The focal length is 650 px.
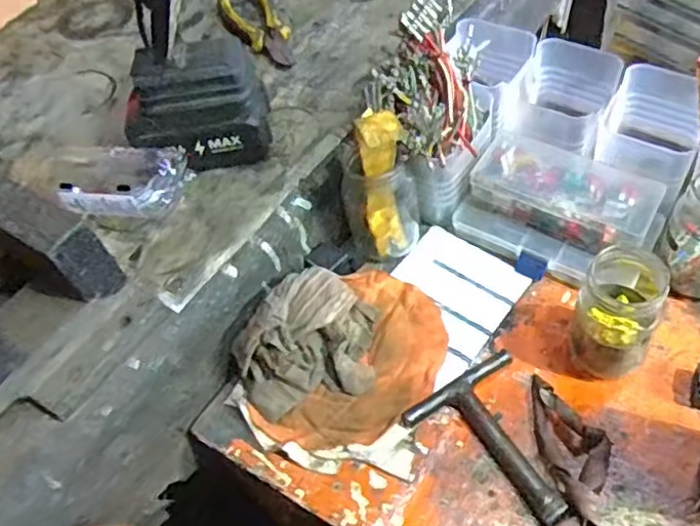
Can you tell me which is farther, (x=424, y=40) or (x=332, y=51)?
(x=332, y=51)

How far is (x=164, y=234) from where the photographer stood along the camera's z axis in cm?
56.3

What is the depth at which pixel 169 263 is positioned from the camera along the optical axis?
539 mm

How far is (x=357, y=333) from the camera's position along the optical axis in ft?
1.729

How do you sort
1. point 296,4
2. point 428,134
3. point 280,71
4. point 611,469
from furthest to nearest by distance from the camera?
point 296,4, point 280,71, point 428,134, point 611,469

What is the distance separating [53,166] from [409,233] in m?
0.303

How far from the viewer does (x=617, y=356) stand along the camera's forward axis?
0.468m

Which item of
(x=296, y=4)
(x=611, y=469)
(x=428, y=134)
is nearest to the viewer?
(x=611, y=469)

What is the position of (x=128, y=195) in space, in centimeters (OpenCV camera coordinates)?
(-16.7, -5.3, 52.5)

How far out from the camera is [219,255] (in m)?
0.538

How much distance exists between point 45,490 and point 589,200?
463mm

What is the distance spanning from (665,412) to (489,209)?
0.231m

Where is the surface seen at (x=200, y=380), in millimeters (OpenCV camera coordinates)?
(-113, 90, 533)

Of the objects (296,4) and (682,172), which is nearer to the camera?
(682,172)

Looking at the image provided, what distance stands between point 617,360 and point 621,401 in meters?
0.041

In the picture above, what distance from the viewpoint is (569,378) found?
508mm

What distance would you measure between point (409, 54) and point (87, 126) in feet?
1.036

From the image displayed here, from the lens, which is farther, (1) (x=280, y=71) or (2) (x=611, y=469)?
(1) (x=280, y=71)

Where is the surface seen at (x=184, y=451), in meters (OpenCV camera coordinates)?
(-0.128, 0.149, 0.550)

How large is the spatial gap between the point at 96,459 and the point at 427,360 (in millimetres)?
246

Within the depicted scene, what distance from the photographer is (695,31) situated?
4.289ft

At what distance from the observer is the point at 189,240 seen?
554 mm

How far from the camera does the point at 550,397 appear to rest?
0.480 m
